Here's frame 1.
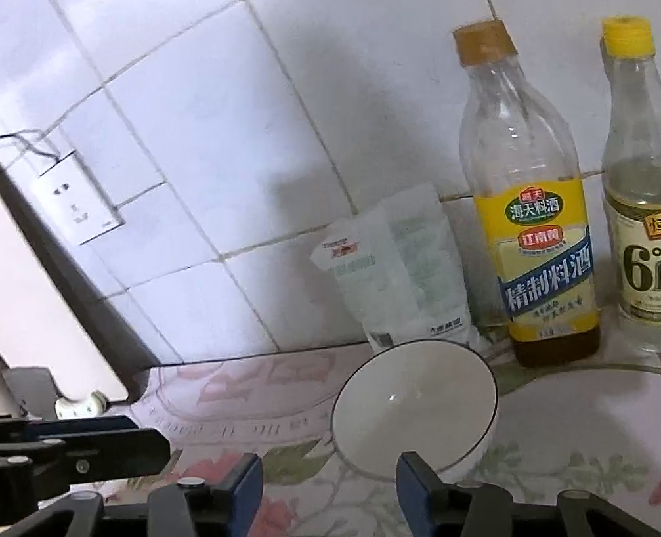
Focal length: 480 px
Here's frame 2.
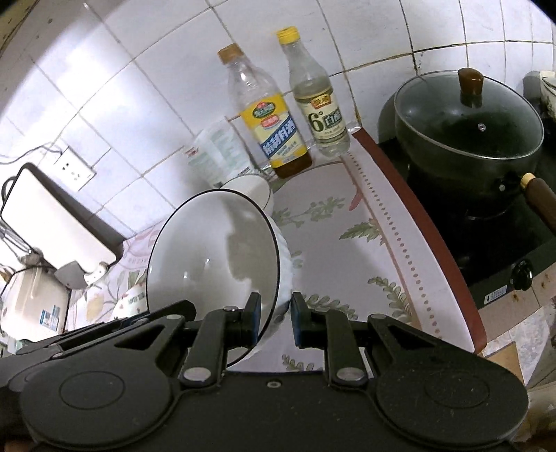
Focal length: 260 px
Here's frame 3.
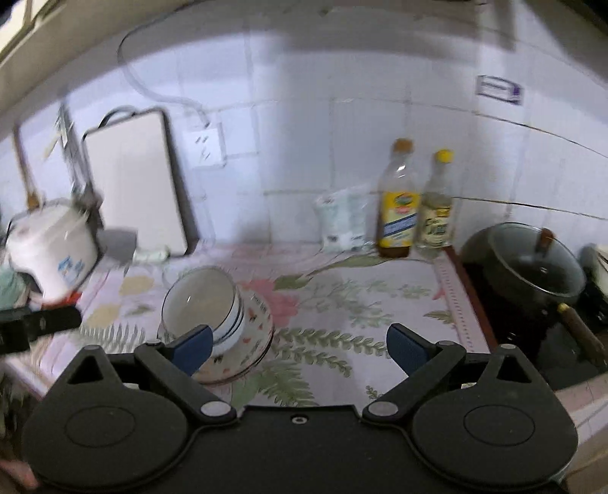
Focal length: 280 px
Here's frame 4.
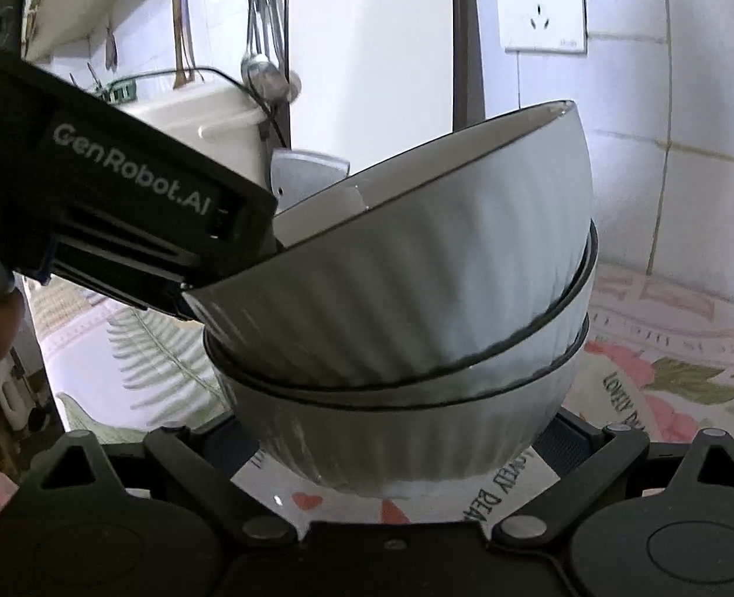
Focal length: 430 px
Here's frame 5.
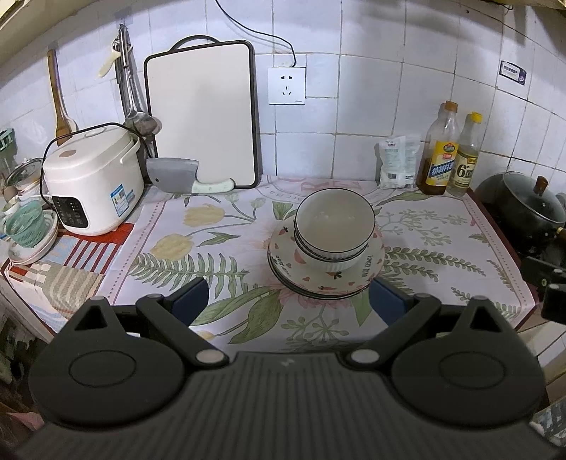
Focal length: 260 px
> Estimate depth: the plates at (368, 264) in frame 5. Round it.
46 cm, roughly.
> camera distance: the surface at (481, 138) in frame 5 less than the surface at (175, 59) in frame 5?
No
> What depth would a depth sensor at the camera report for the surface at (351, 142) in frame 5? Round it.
Roughly 65 cm from the viewpoint.
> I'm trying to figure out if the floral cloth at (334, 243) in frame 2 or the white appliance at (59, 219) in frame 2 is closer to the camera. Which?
The nearer one is the floral cloth.
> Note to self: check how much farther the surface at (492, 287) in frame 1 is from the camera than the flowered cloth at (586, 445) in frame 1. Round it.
Around 11 cm, I think.
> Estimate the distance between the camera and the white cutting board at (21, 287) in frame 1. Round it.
Approximately 52 cm.
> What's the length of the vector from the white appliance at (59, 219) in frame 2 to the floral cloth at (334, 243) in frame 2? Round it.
It's about 63 cm.
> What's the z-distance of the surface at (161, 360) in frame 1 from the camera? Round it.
Maybe 60 cm.
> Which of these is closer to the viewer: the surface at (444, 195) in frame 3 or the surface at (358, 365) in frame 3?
Should be the surface at (358, 365) in frame 3.
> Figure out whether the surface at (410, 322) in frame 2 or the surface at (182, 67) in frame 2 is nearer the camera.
The surface at (410, 322) in frame 2 is nearer the lens.
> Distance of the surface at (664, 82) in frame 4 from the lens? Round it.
Its depth is about 27 cm.
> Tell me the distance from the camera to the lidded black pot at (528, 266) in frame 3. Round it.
About 42 cm from the camera.
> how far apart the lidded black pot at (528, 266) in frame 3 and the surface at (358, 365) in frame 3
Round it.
roughly 39 cm
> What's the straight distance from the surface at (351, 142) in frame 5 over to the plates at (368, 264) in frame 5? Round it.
Estimated: 34 cm.
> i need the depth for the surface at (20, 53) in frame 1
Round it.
36 cm.
